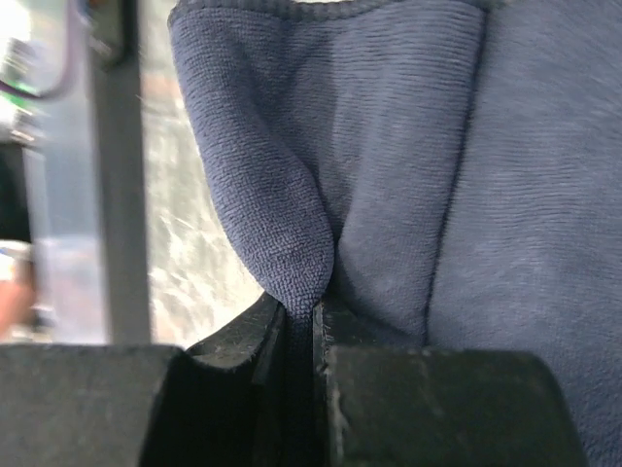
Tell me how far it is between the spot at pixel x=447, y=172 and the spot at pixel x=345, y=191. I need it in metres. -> 0.032 m
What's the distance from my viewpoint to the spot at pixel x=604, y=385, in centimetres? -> 9.3 cm
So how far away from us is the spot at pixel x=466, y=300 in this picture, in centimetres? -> 11.2 cm
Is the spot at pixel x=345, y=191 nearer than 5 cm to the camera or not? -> No
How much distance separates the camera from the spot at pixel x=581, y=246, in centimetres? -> 9.5 cm
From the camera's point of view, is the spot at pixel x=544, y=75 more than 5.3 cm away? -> Yes
